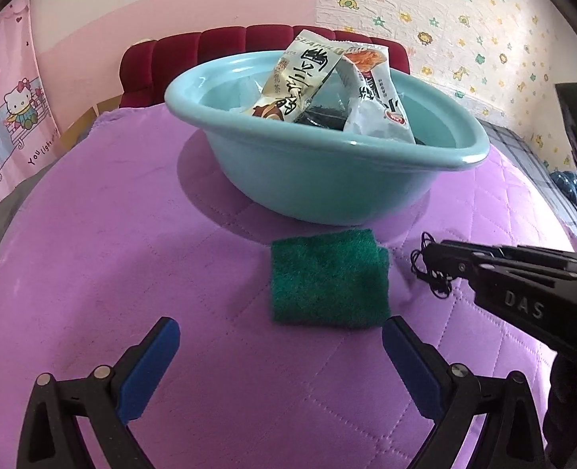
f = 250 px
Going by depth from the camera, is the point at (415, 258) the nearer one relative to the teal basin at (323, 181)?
Nope
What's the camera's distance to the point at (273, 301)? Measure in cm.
About 13.5 cm
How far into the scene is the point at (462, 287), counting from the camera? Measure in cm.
About 15.2 cm
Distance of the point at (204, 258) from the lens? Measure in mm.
About 159 mm
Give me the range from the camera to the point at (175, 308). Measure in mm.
About 134 mm
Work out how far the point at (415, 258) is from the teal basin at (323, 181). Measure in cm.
About 10.0 cm
